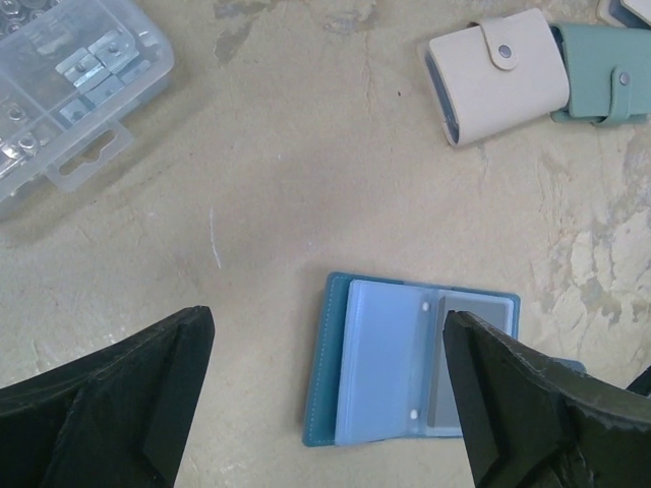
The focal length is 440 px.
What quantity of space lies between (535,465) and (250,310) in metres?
0.210

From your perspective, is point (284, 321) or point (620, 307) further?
point (620, 307)

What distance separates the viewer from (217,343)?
26.3cm

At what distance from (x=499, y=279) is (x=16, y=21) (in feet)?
1.084

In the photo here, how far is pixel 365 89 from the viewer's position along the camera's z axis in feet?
0.980

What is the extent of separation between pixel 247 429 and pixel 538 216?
10.24 inches

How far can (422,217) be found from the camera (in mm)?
305

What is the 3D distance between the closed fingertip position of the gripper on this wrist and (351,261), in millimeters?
142

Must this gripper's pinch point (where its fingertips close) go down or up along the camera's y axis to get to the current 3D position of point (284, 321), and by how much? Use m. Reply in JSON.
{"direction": "down", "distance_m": 0.023}

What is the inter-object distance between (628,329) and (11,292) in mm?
437

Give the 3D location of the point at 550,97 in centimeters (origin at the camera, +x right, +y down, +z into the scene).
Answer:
(16.6, -10.8, 31.3)

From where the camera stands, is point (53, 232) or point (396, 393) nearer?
point (53, 232)

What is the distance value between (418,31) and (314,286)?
7.79 inches

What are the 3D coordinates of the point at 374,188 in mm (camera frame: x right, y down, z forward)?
(34, -37, 296)

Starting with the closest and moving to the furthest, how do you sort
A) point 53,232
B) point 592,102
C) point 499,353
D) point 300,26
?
point 499,353 → point 53,232 → point 300,26 → point 592,102

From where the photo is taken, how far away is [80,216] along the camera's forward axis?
0.248m

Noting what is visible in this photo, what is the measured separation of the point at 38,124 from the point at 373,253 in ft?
0.645

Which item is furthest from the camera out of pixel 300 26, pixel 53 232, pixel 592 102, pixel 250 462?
pixel 592 102

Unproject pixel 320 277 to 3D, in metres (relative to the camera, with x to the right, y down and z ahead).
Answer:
(-0.002, 0.021, 0.282)

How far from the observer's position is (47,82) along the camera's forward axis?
0.214 meters

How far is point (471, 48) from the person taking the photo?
29.4 cm

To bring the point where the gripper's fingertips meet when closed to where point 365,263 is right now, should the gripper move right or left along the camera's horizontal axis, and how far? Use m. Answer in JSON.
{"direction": "right", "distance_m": 0.026}

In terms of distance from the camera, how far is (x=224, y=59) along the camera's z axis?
0.898 ft

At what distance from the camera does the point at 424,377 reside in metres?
0.286

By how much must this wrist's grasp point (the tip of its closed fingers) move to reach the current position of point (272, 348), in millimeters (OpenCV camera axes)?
(-33, 39, 123)

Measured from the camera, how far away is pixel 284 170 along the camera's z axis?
0.919 feet

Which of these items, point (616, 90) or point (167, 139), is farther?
point (616, 90)
